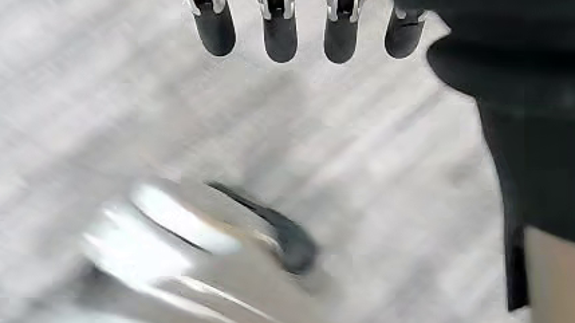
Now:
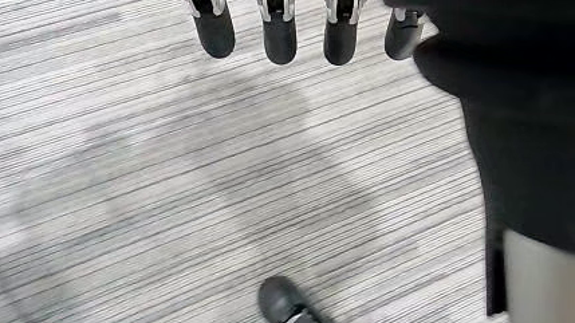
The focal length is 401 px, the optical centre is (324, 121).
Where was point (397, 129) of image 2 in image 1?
hidden
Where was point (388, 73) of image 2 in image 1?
out of view
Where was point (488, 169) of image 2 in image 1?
on the gripper
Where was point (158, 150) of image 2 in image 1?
[45, 106]
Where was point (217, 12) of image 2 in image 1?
on the gripper
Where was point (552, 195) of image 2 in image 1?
on the gripper
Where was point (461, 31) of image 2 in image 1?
on the gripper
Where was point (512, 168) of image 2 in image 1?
on the gripper
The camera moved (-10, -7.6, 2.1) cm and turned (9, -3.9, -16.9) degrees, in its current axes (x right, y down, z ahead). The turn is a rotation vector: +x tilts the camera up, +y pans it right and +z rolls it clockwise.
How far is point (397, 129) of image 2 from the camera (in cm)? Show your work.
Same point in image 1: hidden, so can't triangulate
Depth by eye ~ 59.4 cm
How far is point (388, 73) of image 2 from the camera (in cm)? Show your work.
Same point in image 1: out of view, so can't triangulate
Depth by eye ~ 60.5 cm
